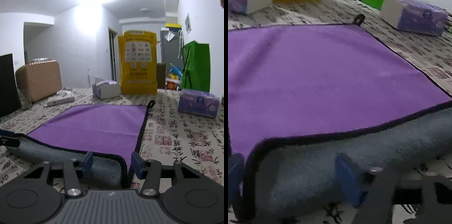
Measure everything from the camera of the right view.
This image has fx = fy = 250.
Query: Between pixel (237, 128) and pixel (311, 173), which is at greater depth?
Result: pixel (237, 128)
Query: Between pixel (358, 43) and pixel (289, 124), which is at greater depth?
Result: pixel (358, 43)
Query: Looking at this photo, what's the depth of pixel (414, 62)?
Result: 414 millimetres
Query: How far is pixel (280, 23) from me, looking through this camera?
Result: 439 millimetres
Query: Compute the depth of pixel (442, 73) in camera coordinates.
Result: 408 millimetres
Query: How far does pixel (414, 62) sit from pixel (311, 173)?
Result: 313 millimetres
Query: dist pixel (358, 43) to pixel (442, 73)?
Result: 152 millimetres
